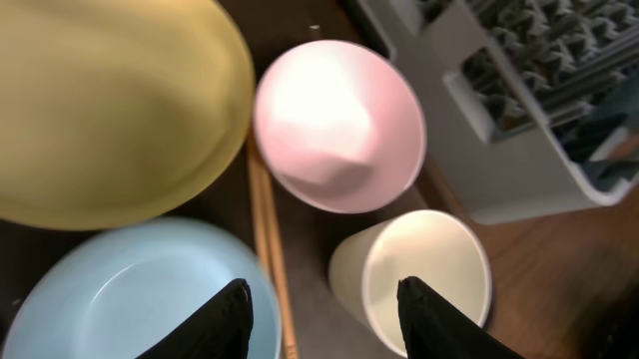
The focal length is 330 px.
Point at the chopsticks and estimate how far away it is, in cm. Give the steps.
Pixel: (265, 229)
Opposite edges: (255, 247), (281, 243)
Size in the image = √((281 - 255)² + (247 - 243)²) = 26 px
Physical size ≈ 1.8 cm
Distance = focal length × physical size / size in the image = 330 × 1.8 / 26 = 22.8 cm
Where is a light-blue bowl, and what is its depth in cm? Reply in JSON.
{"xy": [120, 289], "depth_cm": 19.0}
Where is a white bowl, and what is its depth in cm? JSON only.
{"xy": [339, 119], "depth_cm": 25.7}
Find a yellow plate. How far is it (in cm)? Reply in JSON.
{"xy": [109, 100], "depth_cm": 21.2}
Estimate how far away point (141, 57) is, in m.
0.224
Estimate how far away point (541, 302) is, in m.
0.293
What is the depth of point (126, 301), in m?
0.192
